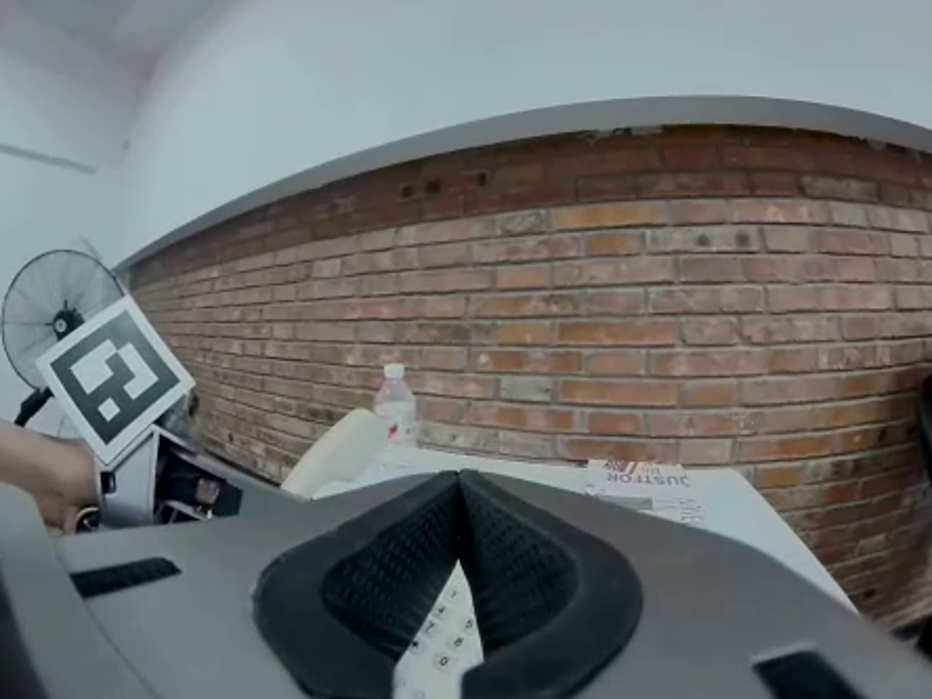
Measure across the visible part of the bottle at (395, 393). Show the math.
Physical size ≈ 12.9 cm
Edges: (395, 364), (395, 441)
Size in the image = 441 - 364 = 77 px
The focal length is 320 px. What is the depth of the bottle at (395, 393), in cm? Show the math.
Depth = focal length · physical size / size in the image = 320 · 12.9 / 77 = 53.6 cm
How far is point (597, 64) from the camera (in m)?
0.460
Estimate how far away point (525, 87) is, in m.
0.509
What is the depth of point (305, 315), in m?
0.879
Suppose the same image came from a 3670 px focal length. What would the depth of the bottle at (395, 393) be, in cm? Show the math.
Depth = focal length · physical size / size in the image = 3670 · 12.9 / 77 = 614.8 cm
